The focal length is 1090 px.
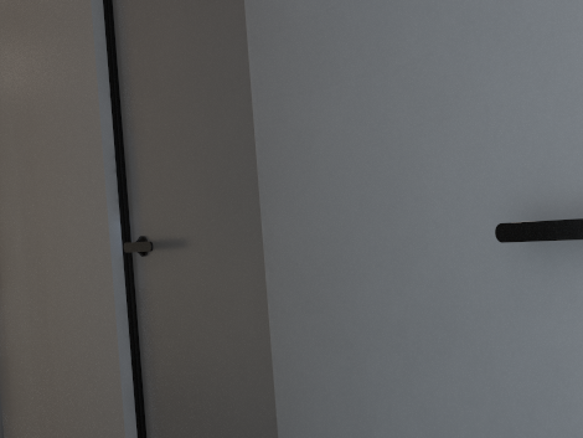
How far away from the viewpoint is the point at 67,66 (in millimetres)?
3370

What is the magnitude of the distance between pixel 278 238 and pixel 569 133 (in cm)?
76

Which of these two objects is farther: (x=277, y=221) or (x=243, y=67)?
(x=243, y=67)

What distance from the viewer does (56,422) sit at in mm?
3641

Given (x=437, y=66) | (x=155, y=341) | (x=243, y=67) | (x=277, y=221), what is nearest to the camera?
(x=437, y=66)

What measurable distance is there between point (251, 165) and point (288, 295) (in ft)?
1.99

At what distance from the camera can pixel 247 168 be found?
2647 mm

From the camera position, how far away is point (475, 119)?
165cm

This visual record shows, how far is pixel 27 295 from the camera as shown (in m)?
3.79

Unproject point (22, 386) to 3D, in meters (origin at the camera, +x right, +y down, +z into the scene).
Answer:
(-0.95, 0.59, 3.88)

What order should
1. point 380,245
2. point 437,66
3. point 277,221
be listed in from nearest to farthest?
1. point 437,66
2. point 380,245
3. point 277,221

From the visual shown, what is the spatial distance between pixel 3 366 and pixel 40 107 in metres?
1.05

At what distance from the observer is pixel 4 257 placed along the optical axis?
13.0 ft

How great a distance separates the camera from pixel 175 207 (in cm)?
296

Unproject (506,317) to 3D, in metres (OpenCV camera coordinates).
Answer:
(0.32, 0.15, 1.62)

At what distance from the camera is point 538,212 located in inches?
61.4

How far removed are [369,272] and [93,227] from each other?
1574 mm

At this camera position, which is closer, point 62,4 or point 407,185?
point 407,185

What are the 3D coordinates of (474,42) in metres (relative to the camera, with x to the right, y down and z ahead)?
(0.28, -0.27, 1.65)

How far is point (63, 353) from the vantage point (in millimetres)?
3546

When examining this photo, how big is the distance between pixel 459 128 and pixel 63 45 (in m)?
1.99

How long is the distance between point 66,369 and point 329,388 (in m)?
1.73

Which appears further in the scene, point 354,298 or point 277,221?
point 277,221
